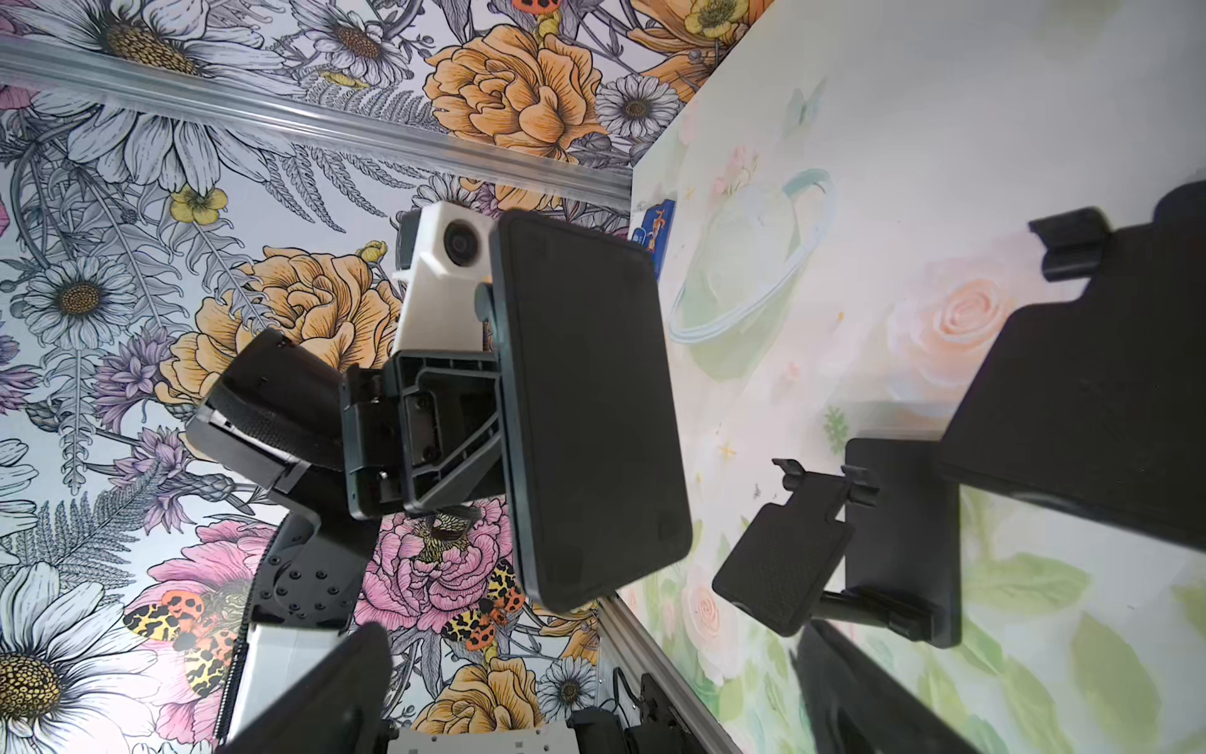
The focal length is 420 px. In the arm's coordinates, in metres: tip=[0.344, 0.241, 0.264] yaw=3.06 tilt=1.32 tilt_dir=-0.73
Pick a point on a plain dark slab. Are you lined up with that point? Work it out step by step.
Plain dark slab: at (588, 418)
Going straight down, the gripper lands at: (1190, 566)
Offset right in the picture ≈ -0.032 m
Offset up in the picture ≈ 0.050 m
Picture right, in the arm's axes = (cos(yaw), sin(yaw)) = (cos(3.06), sin(3.06)) = (-0.997, 0.082)
Picture up, in the arm's axes = (-sin(yaw), cos(yaw)) = (-0.082, -0.997)
Move = offset right × picture right + offset up × picture up = -0.032 × (-0.997, 0.082) + 0.050 × (-0.082, -0.997) = (0.028, -0.052) m
New position = tip + move = (0.344, 0.241) + (0.028, -0.052) = (0.372, 0.189) m
Distance to move = √(0.028² + (-0.052)²) = 0.059 m
Lined up (within 0.02 m)? 0.059 ≥ 0.02, so no
